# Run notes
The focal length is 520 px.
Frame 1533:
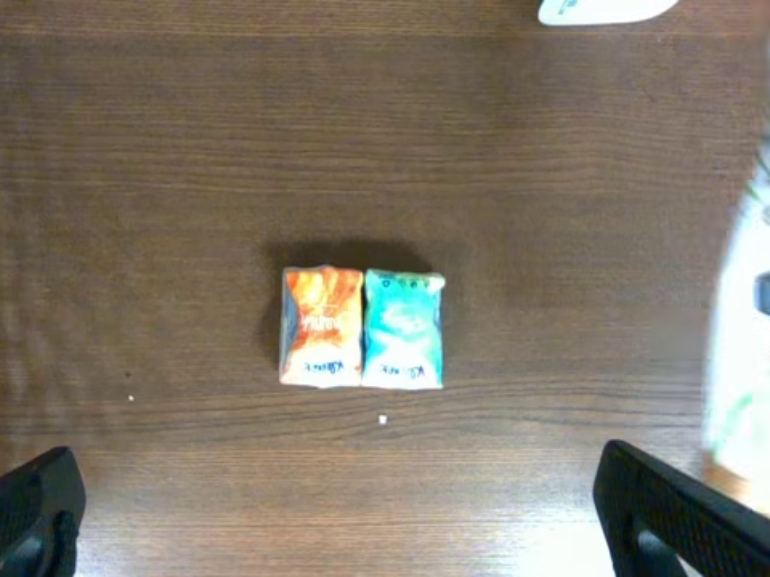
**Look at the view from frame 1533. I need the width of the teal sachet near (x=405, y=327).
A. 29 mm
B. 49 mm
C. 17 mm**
B. 49 mm

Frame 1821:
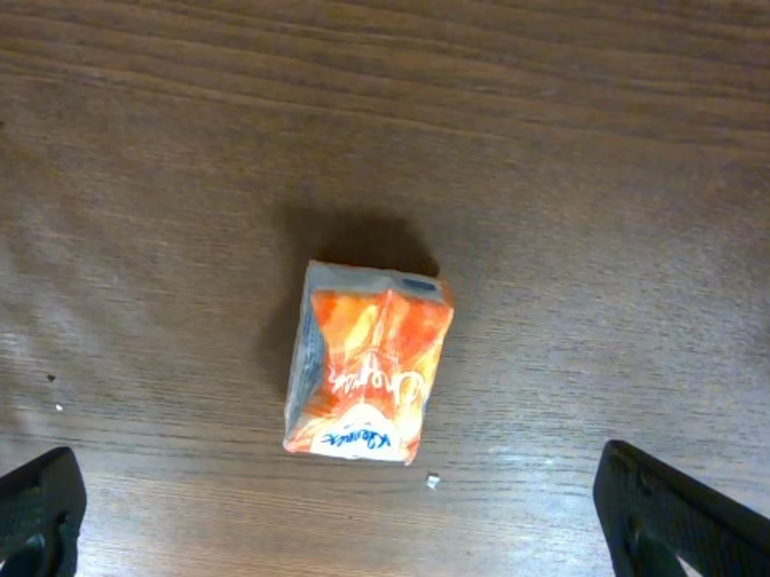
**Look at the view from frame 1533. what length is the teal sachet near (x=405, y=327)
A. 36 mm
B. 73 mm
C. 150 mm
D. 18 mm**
B. 73 mm

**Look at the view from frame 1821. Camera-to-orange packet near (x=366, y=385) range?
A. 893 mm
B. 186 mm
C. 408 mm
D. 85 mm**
B. 186 mm

